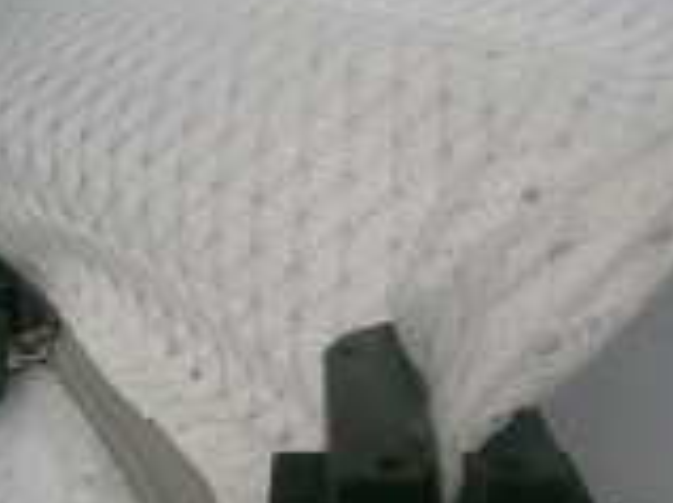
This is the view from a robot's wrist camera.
dist pixel 44,357 to pixel 171,488 (metres)? 0.050 m
Between pixel 171,488 and pixel 44,357, which is at greater depth? pixel 44,357
Who's farther from the camera here, pixel 531,120 or pixel 556,462? pixel 531,120
